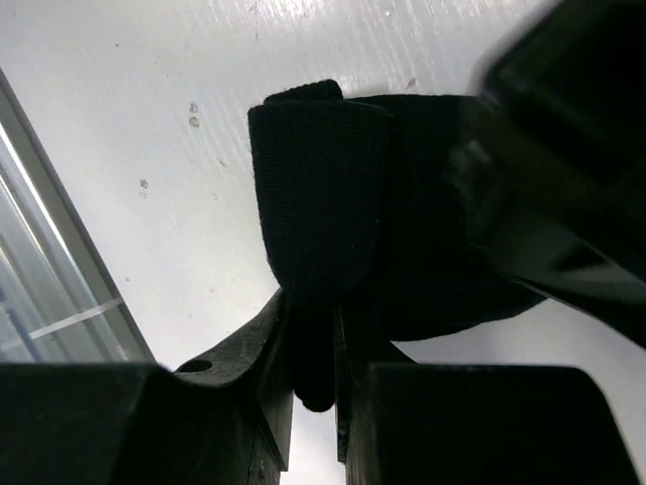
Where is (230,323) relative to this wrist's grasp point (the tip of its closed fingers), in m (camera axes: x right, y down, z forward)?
(-0.040, 0.019, 0.031)

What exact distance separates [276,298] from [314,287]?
0.02m

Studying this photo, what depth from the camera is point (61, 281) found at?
204 mm

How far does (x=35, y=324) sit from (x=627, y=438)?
0.928 ft

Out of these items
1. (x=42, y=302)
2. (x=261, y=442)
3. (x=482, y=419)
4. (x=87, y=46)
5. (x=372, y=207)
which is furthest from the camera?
(x=42, y=302)

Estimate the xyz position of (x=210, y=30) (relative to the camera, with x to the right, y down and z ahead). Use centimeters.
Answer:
(-4.3, -7.5, 14.1)

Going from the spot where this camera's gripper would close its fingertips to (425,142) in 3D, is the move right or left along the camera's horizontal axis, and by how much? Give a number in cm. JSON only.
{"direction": "right", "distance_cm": 3.2}

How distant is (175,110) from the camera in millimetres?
155

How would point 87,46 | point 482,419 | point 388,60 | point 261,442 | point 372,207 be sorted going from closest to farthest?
point 482,419 → point 261,442 → point 372,207 → point 388,60 → point 87,46

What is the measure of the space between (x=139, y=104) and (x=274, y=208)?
0.09 meters

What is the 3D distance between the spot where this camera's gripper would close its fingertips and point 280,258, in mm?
42

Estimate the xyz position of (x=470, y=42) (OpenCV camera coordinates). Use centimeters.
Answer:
(4.2, -5.9, 11.8)

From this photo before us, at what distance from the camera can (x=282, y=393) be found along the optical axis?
93 mm

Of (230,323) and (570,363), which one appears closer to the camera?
(570,363)

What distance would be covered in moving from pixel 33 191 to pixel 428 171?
18.9cm

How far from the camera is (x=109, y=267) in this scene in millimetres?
193

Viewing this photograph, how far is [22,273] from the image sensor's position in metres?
0.21

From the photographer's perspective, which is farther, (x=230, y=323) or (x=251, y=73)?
(x=230, y=323)

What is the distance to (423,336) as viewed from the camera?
14.0 centimetres

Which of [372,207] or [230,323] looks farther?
[230,323]

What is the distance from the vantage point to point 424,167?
0.11 m

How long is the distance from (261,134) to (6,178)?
0.556ft

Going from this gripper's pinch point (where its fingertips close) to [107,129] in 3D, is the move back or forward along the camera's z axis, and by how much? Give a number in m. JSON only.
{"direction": "forward", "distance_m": 0.019}

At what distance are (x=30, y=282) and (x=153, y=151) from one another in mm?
116

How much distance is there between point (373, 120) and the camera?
103mm

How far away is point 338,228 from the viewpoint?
10.5cm

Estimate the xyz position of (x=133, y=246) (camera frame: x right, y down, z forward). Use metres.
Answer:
(-0.092, 0.003, 0.184)
